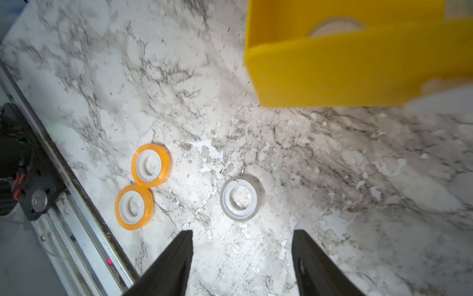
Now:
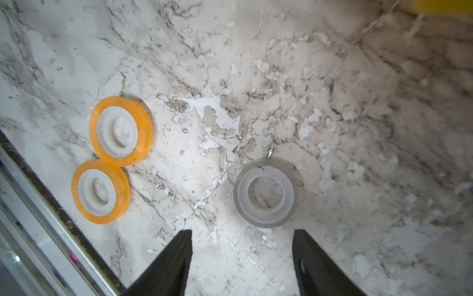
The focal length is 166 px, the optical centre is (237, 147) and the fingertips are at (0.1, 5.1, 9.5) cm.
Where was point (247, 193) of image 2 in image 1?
[229, 199]
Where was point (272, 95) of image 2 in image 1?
[241, 136]
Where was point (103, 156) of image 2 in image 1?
[138, 181]
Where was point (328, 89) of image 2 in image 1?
[272, 131]
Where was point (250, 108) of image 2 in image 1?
[229, 145]
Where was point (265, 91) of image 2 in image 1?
[237, 134]
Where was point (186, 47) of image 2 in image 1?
[191, 113]
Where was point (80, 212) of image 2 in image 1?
[118, 222]
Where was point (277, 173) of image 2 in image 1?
[246, 183]
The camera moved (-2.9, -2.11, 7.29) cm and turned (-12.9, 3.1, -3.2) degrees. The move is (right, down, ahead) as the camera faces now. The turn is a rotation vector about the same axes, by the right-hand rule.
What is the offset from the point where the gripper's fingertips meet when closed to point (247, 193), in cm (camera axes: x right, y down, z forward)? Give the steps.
Same point in image 1: (229, 199)
Lens distortion: small
Corrected for the turn = (229, 199) rotated by (12.9, -3.1, 3.2) degrees = (219, 159)
Parallax in y = 159 − 193 = -34 px
Pixels from centre = 159 − 147 = 12 px
Depth = (focal length × move down − pixels from centre × move ahead) / parallax = (166 × (-2.11) − 12 × 7.29) / (-34) = (-350.26 − 87.48) / (-34) = -437.74 / (-34) = 12.9 cm
Right of the camera ≈ 0.8 cm
Down from the camera ≈ 3.4 cm
Offset = (right, down, depth) − fingertips = (0.8, 3.4, 12.9) − (0.1, 5.1, 9.5) = (0.7, -1.7, 3.4) cm
Between the fingers? no
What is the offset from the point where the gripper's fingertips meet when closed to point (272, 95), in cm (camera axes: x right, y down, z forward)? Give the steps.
Same point in image 1: (241, 136)
Lens distortion: small
Corrected for the turn = (241, 136) rotated by (12.9, -3.1, 3.2) degrees = (234, 97)
Parallax in x = 234 − 272 = -38 px
Pixels from centre = 234 − 237 = -3 px
Depth = (focal length × move right − pixels from centre × move ahead) / parallax = (166 × (-2.9) − (-3) × 7.29) / (-38) = (-481.4 − (-21.87)) / (-38) = -459.53 / (-38) = 12.1 cm
Right of the camera ≈ 2.6 cm
Down from the camera ≈ -3.5 cm
Offset = (right, down, depth) − fingertips = (2.6, -3.5, 12.1) − (0.1, 5.1, 9.5) = (2.5, -8.6, 2.6) cm
Between the fingers? no
